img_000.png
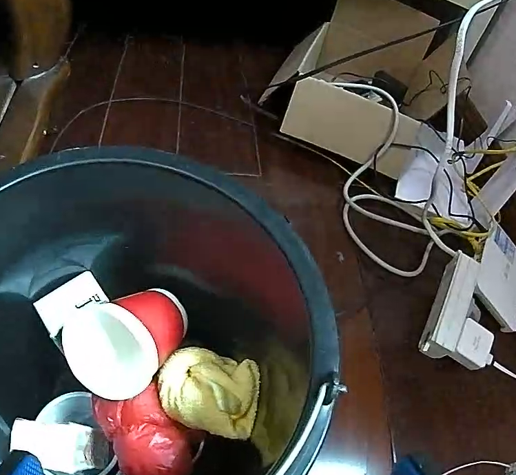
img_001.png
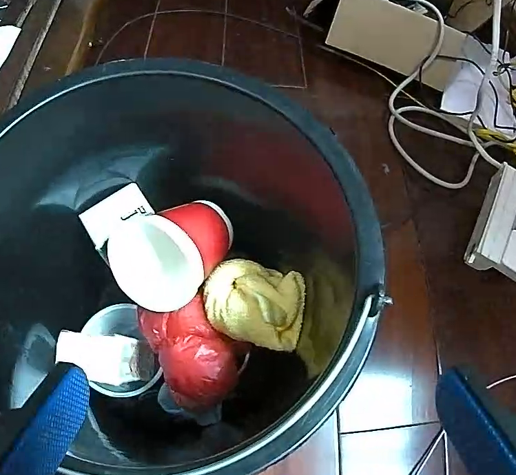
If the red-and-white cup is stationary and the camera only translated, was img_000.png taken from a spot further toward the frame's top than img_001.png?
yes
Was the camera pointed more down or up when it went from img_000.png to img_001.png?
down
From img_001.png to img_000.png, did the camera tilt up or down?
up
